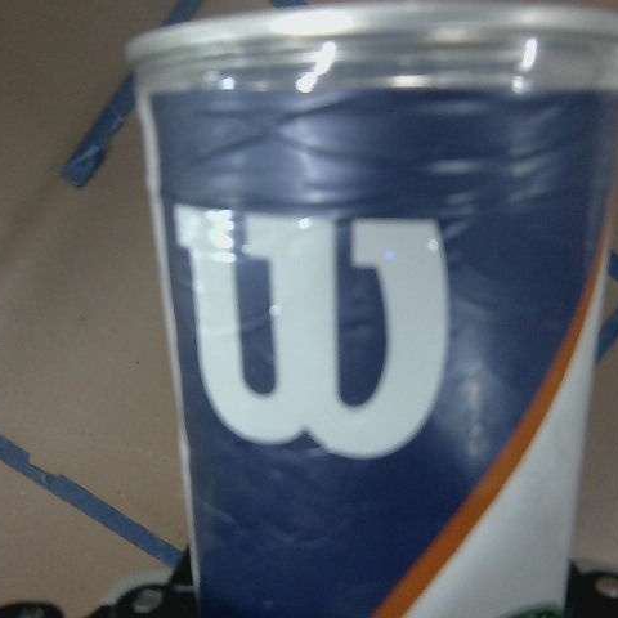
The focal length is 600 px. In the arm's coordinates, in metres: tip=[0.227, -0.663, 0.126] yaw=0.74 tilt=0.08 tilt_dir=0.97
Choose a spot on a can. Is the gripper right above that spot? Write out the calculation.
Can: at (381, 179)
Going straight down, the gripper lands at: (362, 528)
Offset right in the image: about 0.006 m
Offset up in the image: about 0.093 m
Image right, in the arm's axes = (cos(yaw), sin(yaw)) = (cos(0.74), sin(0.74)) = (0.738, 0.674)
Image up, in the arm's axes = (-sin(yaw), cos(yaw)) = (-0.674, 0.738)
Move = offset right * image right + offset up * image up = 0.006 * (0.738, 0.674) + 0.093 * (-0.674, 0.738) = (-0.058, 0.073) m
New position = tip + move = (0.227, -0.663) + (-0.058, 0.073) = (0.169, -0.590) m
Length of the move = sqrt((-0.058)^2 + 0.073^2) = 0.093 m
Lined up (within 0.02 m)? 0.093 >= 0.02, so no
